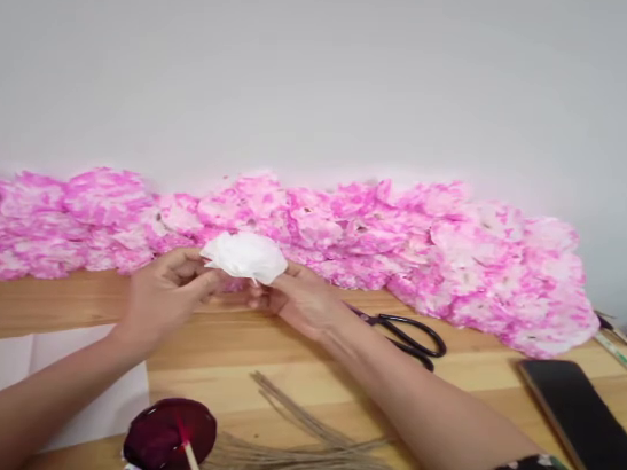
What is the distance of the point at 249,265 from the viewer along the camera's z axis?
0.293 meters

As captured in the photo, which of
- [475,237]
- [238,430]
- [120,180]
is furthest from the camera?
[475,237]

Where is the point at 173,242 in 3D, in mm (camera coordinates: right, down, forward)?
(-153, 11, 380)

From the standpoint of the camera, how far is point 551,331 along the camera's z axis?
1.401 feet

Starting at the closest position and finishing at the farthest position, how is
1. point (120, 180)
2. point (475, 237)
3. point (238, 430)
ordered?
point (238, 430)
point (120, 180)
point (475, 237)

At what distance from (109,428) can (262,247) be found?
234 mm

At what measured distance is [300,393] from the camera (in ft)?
1.064

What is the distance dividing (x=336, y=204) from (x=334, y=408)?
0.267 meters

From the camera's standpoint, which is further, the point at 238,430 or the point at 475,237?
the point at 475,237

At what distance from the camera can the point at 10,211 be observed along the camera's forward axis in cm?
31.0

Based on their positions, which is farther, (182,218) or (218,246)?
(182,218)

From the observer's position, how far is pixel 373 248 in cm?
42.9

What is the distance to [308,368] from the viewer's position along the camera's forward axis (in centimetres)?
35.0

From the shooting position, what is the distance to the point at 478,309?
43.4cm

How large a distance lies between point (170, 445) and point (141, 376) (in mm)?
88

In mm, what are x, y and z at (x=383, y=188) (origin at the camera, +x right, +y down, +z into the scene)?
(73, -64, 396)

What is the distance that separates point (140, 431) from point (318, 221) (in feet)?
0.957

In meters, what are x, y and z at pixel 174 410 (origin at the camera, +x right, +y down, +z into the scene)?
(-0.108, 0.181, 0.256)

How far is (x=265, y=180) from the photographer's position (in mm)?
374

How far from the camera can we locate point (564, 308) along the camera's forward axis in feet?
1.468

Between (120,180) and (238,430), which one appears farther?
(120,180)

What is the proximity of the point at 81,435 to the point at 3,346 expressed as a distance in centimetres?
12.6

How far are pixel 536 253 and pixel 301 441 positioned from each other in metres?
0.392
